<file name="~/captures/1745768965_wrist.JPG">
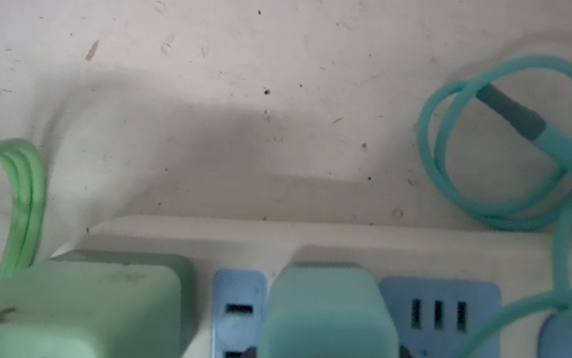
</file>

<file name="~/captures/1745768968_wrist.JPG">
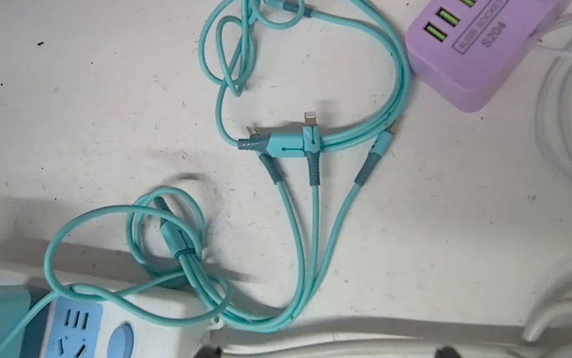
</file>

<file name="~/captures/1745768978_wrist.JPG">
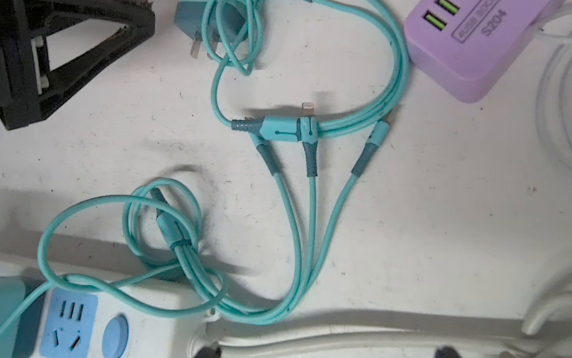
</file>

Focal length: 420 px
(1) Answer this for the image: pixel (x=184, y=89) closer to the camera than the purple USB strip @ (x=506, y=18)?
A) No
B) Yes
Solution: A
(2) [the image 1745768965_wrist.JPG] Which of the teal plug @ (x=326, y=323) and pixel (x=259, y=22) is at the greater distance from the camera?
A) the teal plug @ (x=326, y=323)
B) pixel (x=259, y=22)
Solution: B
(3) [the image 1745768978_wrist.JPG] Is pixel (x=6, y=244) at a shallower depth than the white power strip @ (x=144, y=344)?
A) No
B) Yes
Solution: A
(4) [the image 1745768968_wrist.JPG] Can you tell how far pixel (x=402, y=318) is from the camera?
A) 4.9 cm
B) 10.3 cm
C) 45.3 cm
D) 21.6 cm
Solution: D
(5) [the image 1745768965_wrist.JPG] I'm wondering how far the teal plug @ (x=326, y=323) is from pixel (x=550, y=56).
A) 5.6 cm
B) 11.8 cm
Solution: B
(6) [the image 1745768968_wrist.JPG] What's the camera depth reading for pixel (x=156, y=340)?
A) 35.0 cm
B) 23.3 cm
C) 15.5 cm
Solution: B
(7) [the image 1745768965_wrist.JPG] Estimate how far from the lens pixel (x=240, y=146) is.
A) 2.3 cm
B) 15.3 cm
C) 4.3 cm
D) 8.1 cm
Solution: B
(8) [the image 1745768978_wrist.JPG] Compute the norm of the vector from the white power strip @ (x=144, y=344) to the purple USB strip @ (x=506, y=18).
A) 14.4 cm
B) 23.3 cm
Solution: B
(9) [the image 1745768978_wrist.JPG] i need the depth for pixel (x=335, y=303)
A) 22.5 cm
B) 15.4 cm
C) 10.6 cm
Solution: A
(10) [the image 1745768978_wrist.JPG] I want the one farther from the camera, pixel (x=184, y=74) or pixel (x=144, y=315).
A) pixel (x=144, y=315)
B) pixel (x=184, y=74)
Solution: B
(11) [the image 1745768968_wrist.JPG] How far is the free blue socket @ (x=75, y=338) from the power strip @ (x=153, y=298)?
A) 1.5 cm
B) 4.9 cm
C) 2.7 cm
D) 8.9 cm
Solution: B
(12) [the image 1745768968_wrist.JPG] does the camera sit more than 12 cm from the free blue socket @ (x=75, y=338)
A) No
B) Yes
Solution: B
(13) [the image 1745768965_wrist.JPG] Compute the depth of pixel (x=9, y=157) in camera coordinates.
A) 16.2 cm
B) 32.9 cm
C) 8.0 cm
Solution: A
